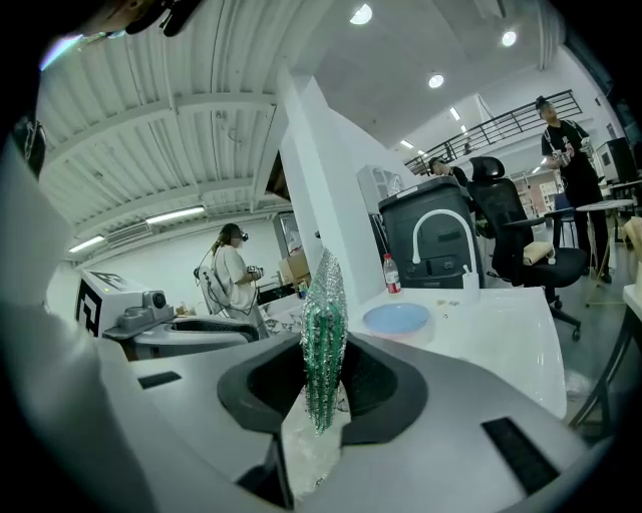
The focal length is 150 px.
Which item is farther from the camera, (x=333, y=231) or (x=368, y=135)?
(x=368, y=135)

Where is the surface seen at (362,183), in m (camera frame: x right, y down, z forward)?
(0.584, -1.103, 2.133)

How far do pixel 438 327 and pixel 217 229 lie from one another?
4297 millimetres

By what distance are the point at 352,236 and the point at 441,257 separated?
0.531 m

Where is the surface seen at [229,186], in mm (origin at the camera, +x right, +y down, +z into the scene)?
(-1723, -1261, 2339)

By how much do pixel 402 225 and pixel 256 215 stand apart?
363.7 centimetres

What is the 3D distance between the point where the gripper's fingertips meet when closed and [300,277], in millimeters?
1697

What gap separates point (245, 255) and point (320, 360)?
389.9 cm

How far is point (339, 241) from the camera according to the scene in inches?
30.82

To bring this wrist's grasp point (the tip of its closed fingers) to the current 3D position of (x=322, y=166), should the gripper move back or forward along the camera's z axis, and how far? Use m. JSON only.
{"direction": "forward", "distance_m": 0.647}

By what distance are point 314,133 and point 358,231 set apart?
65.0 cm

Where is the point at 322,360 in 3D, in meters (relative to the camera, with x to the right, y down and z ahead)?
(-0.001, 0.053, 0.069)

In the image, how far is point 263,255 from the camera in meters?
3.637

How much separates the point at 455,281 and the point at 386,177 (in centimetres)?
215.8

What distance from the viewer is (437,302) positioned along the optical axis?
0.516 m

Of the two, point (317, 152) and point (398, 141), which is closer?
point (317, 152)

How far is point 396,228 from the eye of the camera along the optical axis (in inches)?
36.63

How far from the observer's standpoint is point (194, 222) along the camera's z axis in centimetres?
304.7

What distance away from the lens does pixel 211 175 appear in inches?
80.83

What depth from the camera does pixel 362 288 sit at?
791mm

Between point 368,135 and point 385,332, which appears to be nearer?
point 385,332

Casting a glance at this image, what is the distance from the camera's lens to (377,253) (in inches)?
34.51

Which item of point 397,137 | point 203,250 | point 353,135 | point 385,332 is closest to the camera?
point 385,332

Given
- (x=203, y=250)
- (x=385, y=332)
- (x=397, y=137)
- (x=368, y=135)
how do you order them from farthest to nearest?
(x=397, y=137) > (x=203, y=250) > (x=368, y=135) > (x=385, y=332)

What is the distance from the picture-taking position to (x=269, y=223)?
3.857m

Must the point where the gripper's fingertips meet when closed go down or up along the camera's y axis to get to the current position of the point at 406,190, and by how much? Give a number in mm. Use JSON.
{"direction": "up", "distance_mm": 427}

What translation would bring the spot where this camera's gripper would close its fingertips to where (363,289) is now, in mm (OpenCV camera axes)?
(221, 125, 688)
